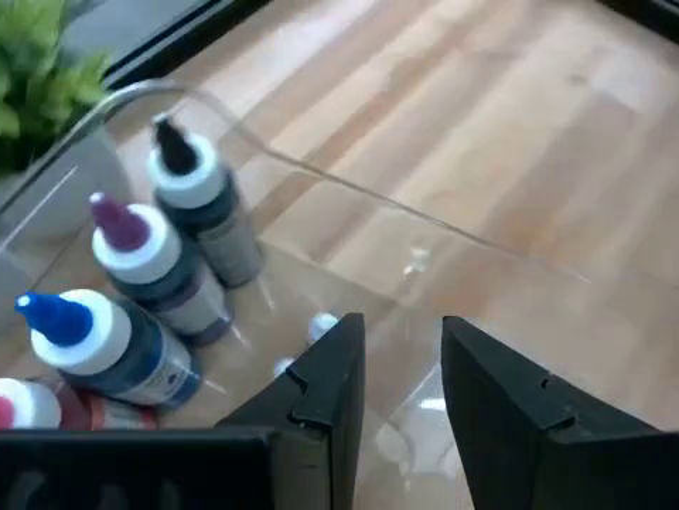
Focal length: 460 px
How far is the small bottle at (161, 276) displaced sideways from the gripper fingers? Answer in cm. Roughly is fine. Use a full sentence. Measured left/right from the fingertips, the small bottle at (161, 276) sits 9 cm left.
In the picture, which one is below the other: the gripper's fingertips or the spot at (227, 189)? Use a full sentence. The gripper's fingertips appear below the spot at (227, 189) in the picture.
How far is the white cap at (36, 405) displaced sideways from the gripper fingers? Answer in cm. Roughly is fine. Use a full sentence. Measured left/right from the fingertips, the white cap at (36, 405) sits 12 cm left.
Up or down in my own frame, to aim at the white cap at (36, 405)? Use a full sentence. To aim directly at the white cap at (36, 405), the end effector must shift, in its own camera frame, down.
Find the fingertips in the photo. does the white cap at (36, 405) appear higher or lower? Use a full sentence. The white cap at (36, 405) is lower in the photo.
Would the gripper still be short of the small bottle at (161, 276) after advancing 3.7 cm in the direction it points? Yes
